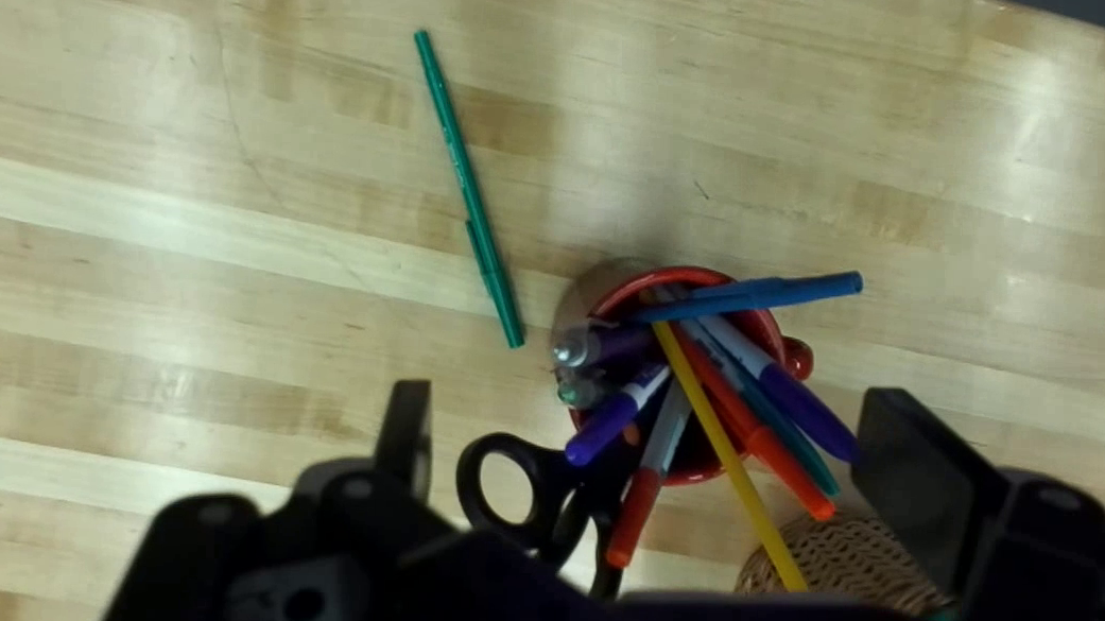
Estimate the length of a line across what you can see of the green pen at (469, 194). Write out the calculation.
Real size: about 15.4 cm
Opposite edges: (416, 32), (519, 347)
Apparent size = sqrt((519 - 416)^2 + (347 - 32)^2) = 331 px
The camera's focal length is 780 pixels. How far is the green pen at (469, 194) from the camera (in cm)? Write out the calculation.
Depth = focal length * real size / apparent size = 780 * 15.4 / 331 = 36.3 cm
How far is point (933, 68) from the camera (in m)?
0.385
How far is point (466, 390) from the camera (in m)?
0.391
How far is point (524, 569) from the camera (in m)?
0.090
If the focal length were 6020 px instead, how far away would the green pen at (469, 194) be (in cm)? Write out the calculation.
Depth = focal length * real size / apparent size = 6020 * 15.4 / 331 = 280.1 cm
